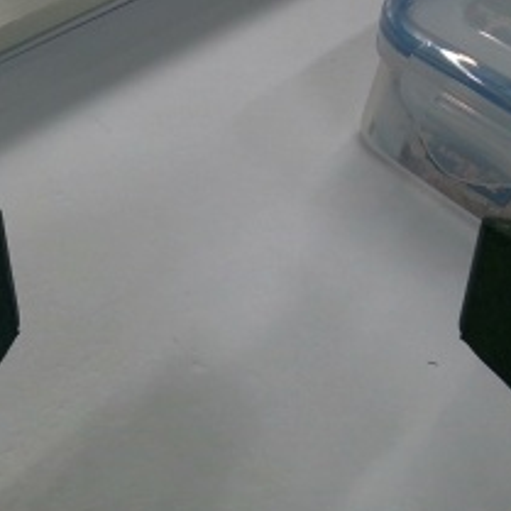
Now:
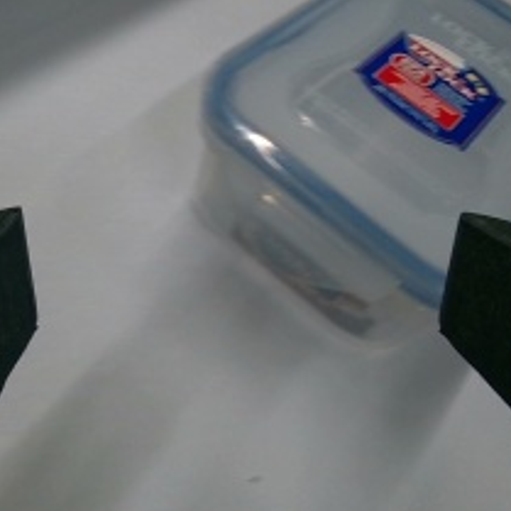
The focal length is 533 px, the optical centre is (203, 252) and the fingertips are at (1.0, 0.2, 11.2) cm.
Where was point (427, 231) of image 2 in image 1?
out of view
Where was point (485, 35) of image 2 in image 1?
out of view
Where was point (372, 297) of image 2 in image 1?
out of view
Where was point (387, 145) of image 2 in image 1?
out of view
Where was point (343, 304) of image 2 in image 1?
out of view
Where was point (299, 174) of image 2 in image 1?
[479, 72]
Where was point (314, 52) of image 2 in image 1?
out of view
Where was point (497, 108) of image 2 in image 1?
out of view
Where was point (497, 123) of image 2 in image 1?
out of view
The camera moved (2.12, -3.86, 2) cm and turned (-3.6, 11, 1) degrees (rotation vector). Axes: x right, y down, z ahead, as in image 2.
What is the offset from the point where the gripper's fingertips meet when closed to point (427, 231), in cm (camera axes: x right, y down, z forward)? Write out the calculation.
In image 1: out of view, so can't triangulate
Depth: about 12.3 cm
Right of the camera = (x - centre x) * depth / focal length = (427 - 203) * 12.3 / 533 = 5.2 cm
Down from the camera = (y - centre y) * depth / focal length = (231 - 252) * 12.3 / 533 = -0.5 cm
From the fingertips = (right, down, depth) - fingertips = (5.2, -0.5, 12.3) - (1.0, 0.2, 11.2) = (4.2, -0.7, 1.1) cm
Between the fingers? maybe
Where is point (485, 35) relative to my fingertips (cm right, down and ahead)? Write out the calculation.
In image 1: out of view, so can't triangulate
Depth: about 16.9 cm
Right of the camera = (x - centre x) * depth / focal length = (485 - 203) * 16.9 / 533 = 8.9 cm
Down from the camera = (y - centre y) * depth / focal length = (35 - 252) * 16.9 / 533 = -6.9 cm
From the fingertips = (right, down, depth) - fingertips = (8.9, -6.9, 16.9) - (1.0, 0.2, 11.2) = (7.9, -7.1, 5.7) cm
Between the fingers? no
